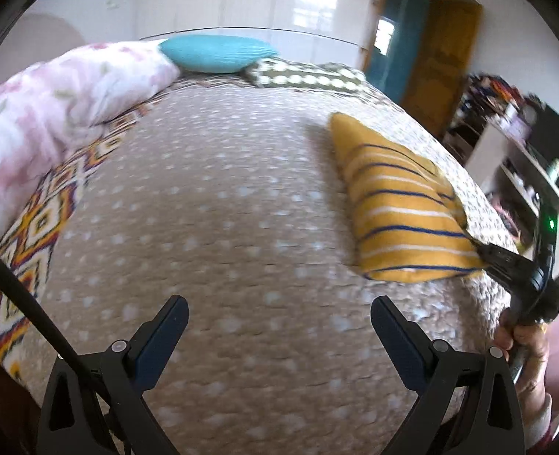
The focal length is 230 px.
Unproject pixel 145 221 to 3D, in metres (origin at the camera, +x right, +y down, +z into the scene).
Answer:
(-0.163, -0.008, 0.240)

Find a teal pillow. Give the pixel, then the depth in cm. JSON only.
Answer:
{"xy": [216, 55], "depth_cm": 58.4}

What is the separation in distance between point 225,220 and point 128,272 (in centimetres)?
12.5

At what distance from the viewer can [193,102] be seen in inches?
20.14

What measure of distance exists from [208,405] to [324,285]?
0.500 feet

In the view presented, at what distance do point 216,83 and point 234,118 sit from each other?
0.409 metres

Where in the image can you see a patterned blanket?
(36, 222)

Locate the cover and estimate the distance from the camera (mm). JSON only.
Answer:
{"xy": [227, 226], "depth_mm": 252}

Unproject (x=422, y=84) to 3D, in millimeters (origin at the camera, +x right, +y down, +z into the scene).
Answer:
(1885, -1911, 2091)

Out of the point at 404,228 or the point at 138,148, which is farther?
the point at 138,148

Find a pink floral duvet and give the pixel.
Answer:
[55,108]

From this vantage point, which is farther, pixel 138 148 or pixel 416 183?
pixel 138 148

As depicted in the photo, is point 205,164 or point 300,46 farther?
point 300,46

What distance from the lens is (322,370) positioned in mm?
157

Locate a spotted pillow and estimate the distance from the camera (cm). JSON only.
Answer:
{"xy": [303, 77], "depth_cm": 64.8}

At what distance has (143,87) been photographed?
0.468 meters

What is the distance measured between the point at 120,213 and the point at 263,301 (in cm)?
21.5

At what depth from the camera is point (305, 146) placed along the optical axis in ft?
1.281

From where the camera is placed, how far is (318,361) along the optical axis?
162mm

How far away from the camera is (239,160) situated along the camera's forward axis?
13.39 inches

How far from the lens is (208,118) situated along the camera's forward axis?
0.444m

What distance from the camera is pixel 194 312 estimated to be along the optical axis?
0.588 feet
